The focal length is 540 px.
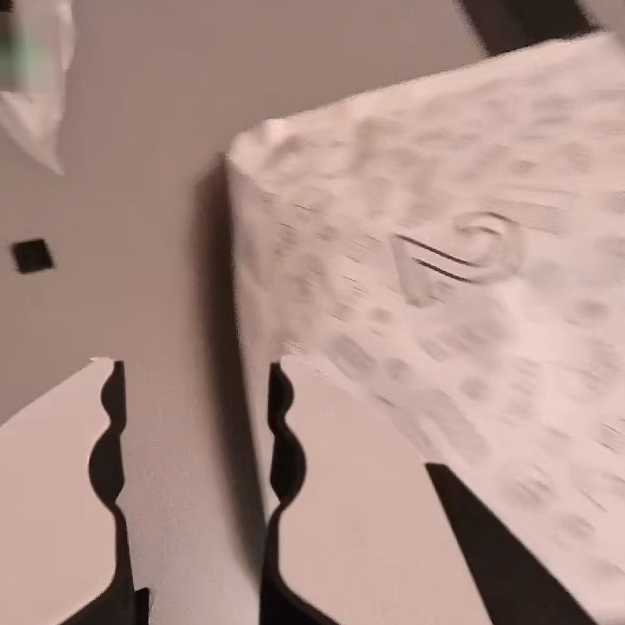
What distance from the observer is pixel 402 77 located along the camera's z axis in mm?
430

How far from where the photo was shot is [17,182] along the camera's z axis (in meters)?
0.263

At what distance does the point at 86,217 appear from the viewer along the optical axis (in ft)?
0.884

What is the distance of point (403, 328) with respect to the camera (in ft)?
0.718

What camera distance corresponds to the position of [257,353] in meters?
0.232

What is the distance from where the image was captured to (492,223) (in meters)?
0.219

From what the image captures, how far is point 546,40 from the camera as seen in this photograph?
52.8 centimetres

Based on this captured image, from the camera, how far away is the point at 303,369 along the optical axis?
0.405 feet
